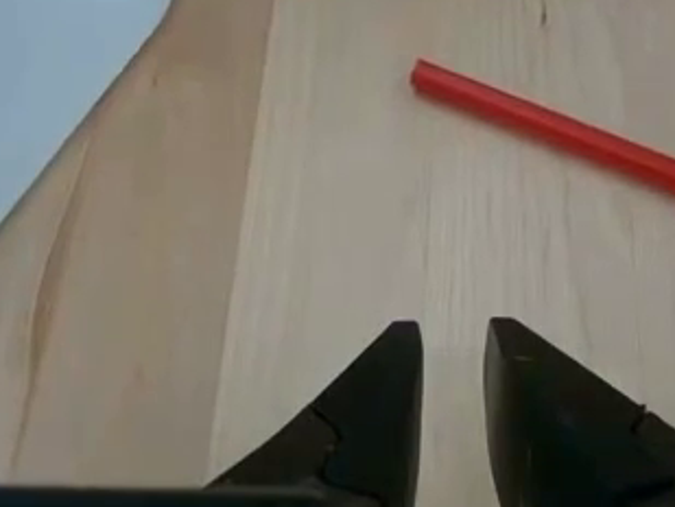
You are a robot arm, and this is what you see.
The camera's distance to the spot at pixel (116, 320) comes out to 7.0 inches.
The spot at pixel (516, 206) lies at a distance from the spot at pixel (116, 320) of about 4.0 inches.
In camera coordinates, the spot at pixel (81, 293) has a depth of 7.2 inches.
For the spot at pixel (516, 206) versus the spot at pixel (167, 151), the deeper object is the spot at pixel (167, 151).
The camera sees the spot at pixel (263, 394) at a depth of 6.5 inches.
